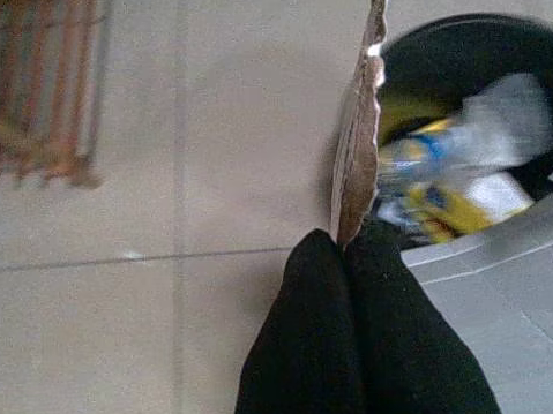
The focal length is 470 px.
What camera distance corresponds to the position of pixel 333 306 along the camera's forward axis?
67 mm

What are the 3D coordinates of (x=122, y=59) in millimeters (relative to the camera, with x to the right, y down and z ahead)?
(-254, -245, 791)

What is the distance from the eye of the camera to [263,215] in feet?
2.225

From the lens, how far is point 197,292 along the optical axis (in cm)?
67.4

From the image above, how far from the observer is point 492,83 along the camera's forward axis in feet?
1.679

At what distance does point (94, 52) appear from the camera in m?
0.806

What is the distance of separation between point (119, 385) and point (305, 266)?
67.9cm

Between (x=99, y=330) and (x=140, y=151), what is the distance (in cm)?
27.7

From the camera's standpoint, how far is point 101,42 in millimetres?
809

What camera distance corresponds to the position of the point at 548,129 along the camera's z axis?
1.542 ft

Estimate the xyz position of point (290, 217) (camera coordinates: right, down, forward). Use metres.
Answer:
(0.020, 0.015, 0.667)

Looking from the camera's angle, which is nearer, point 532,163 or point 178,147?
point 532,163

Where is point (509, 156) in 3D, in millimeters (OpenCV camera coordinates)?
(253, -55, 491)

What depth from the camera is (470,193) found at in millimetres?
509

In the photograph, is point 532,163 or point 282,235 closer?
point 532,163

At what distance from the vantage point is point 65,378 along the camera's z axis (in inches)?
26.98

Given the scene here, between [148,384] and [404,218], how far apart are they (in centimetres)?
42.3

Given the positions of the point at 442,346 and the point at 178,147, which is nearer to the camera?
the point at 442,346

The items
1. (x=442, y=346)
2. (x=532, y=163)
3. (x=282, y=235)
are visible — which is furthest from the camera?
(x=282, y=235)

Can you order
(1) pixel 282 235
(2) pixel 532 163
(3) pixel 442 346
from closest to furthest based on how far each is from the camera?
(3) pixel 442 346 → (2) pixel 532 163 → (1) pixel 282 235

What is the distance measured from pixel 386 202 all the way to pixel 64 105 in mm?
525

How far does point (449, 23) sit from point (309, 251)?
0.458 meters

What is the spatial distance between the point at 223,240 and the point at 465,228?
0.340m
